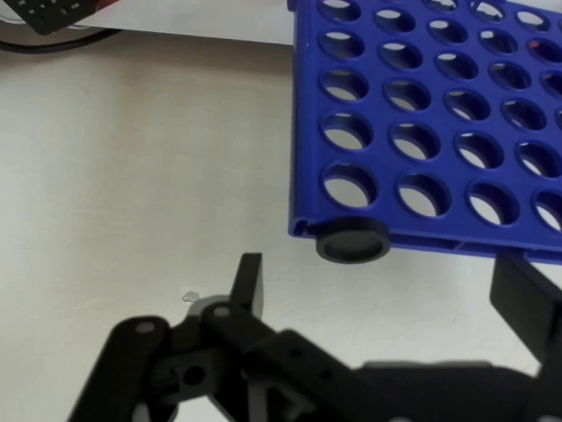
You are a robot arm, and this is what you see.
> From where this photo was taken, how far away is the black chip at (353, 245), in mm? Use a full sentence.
Looking through the camera, the black chip at (353, 245) is about 167 millimeters away.
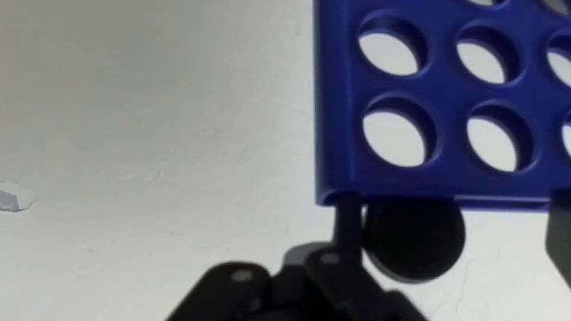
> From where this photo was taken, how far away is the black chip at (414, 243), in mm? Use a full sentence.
Looking through the camera, the black chip at (414, 243) is about 151 millimeters away.
